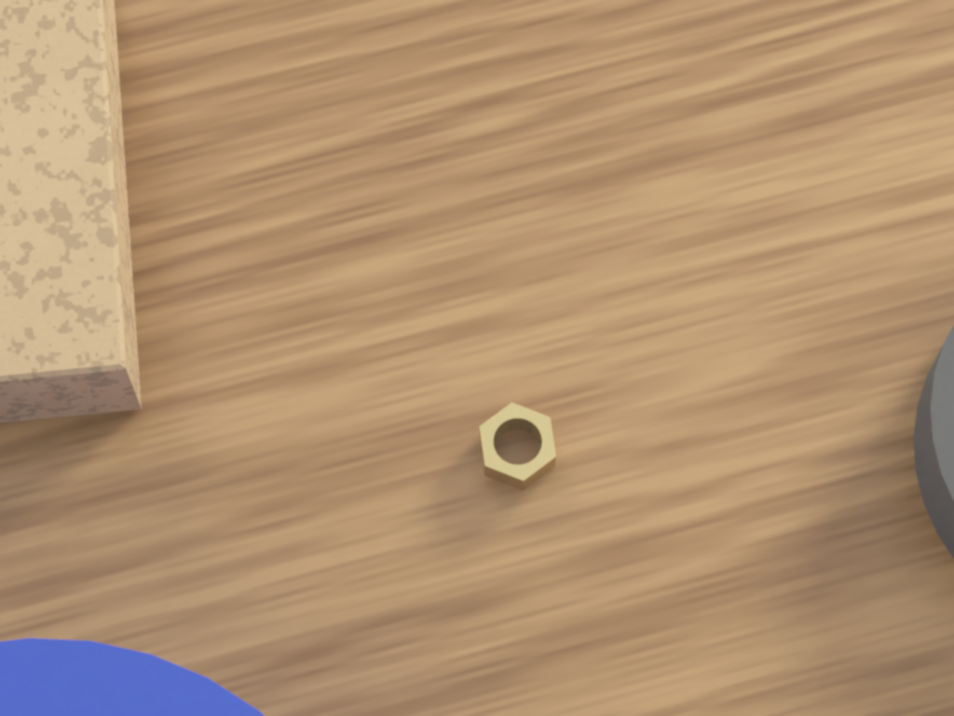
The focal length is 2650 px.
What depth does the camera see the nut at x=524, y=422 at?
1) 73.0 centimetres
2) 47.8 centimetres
2)
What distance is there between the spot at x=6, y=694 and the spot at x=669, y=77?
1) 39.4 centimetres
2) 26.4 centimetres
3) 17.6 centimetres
3)
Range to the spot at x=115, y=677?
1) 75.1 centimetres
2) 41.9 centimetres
2)
